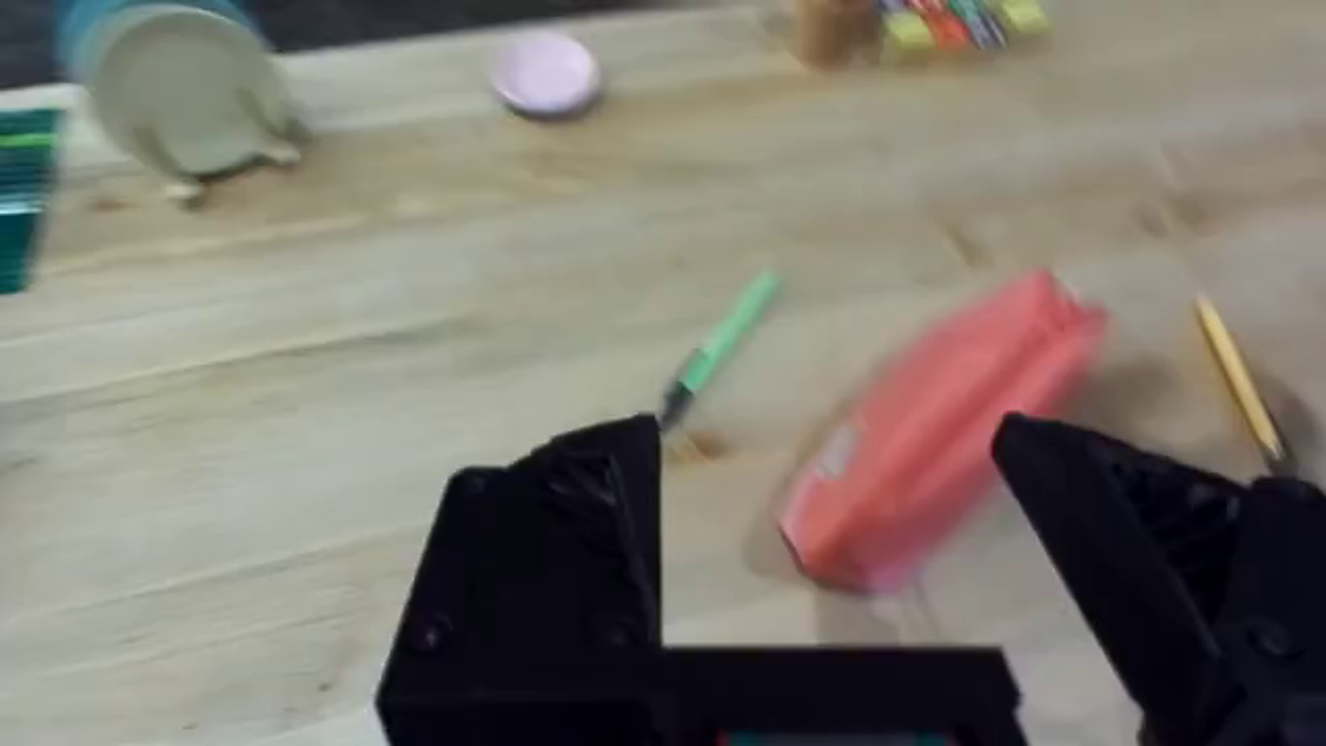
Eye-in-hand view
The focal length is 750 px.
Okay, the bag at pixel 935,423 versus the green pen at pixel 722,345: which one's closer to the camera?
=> Pretty sure it's the bag.
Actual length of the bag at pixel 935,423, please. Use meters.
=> It's about 0.229m long.
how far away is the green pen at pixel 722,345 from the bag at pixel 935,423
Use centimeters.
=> About 15.0cm.
